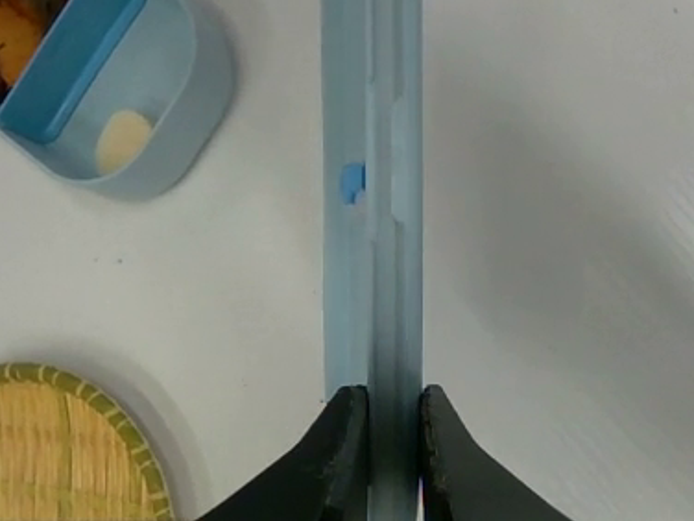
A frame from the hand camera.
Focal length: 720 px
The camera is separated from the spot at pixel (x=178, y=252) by 36.1 cm.
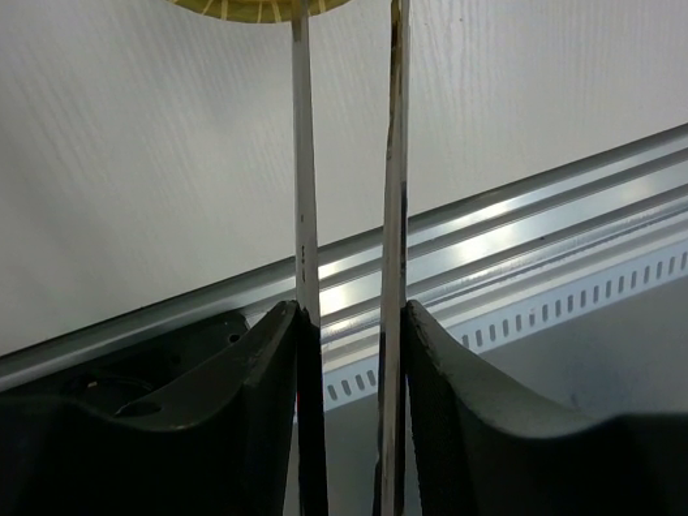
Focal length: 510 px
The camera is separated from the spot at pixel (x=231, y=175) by 28.0 cm.
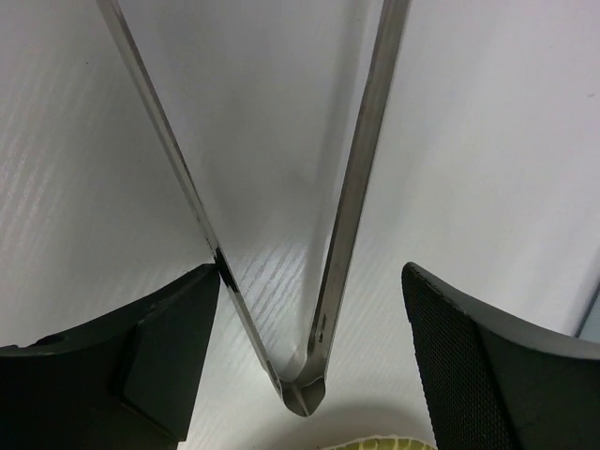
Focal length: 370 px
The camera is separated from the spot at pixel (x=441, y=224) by 19.7 cm.
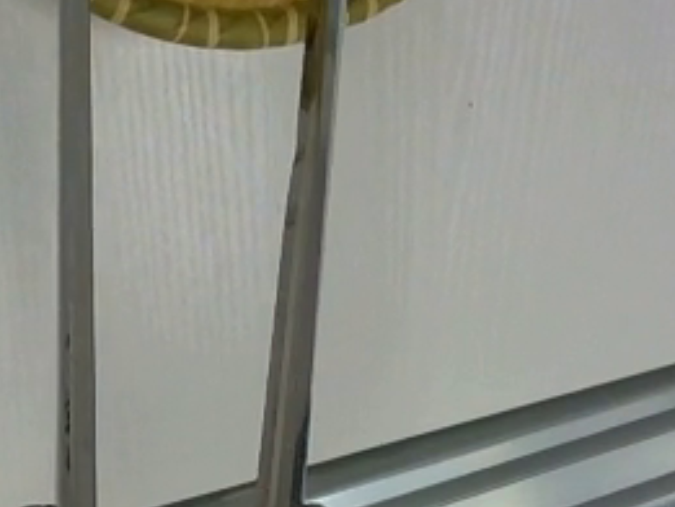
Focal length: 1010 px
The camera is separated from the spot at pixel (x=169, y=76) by 26.0 cm.
